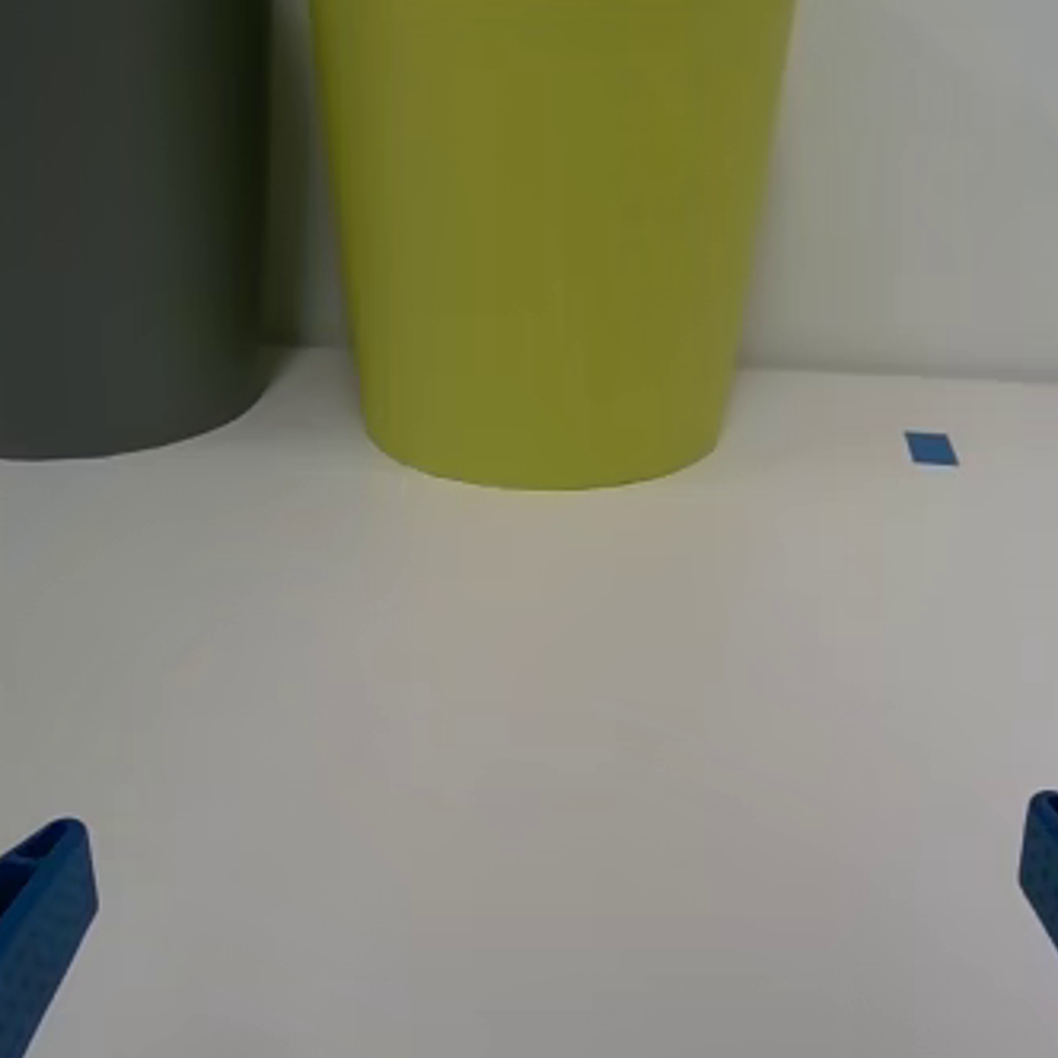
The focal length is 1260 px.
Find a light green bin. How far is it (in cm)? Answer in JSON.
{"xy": [552, 160], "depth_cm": 43.3}
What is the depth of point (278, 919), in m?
0.271
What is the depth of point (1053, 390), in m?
0.621
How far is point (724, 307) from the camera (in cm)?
49.8
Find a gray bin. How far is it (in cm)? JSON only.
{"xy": [36, 148], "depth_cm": 44.8}
